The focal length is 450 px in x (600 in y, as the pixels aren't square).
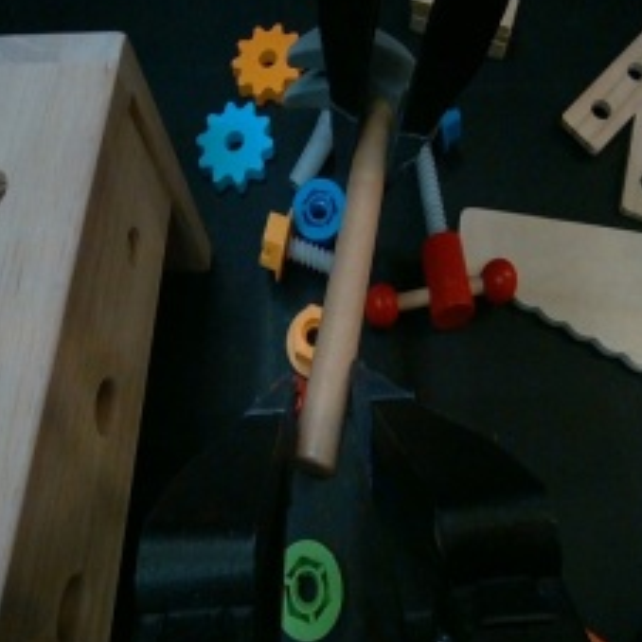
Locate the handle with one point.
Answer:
(345, 285)

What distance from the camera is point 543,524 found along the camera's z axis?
0.236ft

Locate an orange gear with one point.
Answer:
(268, 63)

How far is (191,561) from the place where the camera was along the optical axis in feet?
0.227

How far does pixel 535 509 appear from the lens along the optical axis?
0.238ft

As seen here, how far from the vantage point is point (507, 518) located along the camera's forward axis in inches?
2.83

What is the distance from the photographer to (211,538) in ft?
0.230

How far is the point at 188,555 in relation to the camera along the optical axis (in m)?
0.069

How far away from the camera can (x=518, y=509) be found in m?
0.072

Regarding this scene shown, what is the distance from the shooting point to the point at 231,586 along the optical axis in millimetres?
69
